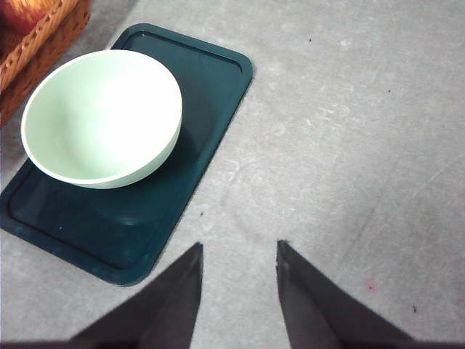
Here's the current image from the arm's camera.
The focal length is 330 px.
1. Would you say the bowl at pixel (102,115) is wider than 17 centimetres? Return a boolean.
False
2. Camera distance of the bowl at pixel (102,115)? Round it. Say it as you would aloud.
Thirty-three centimetres.
